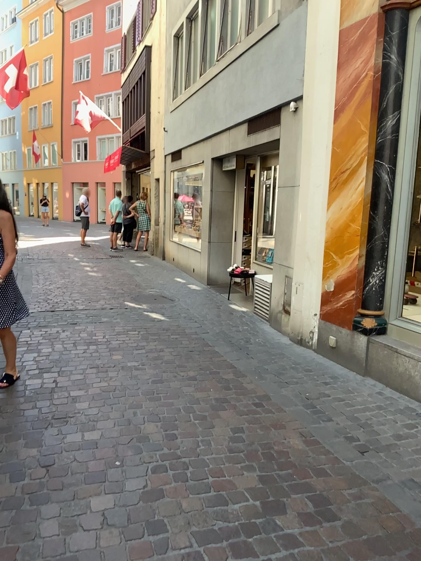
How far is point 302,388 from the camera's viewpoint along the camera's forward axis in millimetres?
3758

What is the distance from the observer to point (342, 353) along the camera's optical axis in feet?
14.1

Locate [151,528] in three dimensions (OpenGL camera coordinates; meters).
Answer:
(-0.26, -1.08, -2.03)

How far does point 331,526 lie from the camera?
2104mm

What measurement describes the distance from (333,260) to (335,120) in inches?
49.5

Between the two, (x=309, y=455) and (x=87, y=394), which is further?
(x=87, y=394)

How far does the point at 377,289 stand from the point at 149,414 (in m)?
2.29

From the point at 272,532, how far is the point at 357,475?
2.37 ft

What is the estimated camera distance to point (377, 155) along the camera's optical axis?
400cm

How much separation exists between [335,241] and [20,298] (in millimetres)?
2724

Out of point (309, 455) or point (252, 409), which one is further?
point (252, 409)

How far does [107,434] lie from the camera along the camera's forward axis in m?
2.84

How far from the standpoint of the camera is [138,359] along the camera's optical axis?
4.23m

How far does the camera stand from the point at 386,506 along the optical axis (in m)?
2.28

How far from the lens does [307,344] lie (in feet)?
16.0

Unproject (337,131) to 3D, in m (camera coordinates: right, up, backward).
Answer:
(1.12, 1.31, -4.16)

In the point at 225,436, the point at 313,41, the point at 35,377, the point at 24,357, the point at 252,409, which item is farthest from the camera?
the point at 313,41

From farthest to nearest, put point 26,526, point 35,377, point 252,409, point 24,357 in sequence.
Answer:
point 24,357, point 35,377, point 252,409, point 26,526

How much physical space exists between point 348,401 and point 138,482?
5.99 ft

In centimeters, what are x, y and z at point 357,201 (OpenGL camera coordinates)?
(128, 68, -409)

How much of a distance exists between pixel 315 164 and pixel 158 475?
10.7 ft

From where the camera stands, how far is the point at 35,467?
2.48 m
